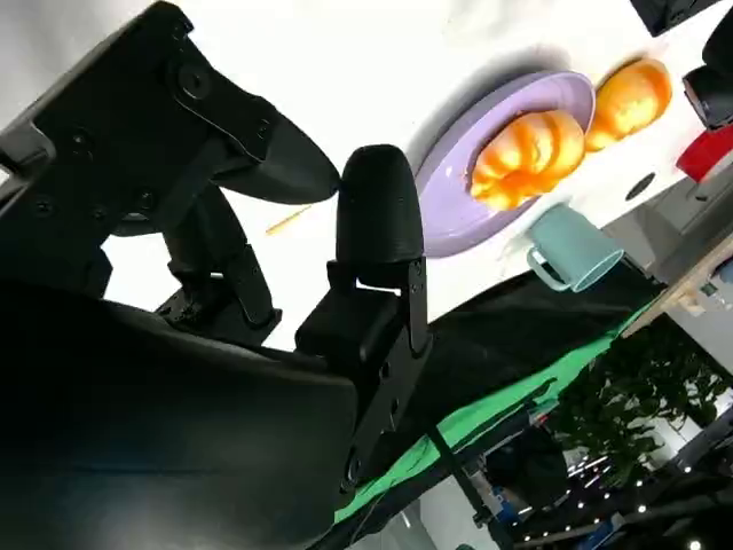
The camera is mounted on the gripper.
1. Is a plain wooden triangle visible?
No
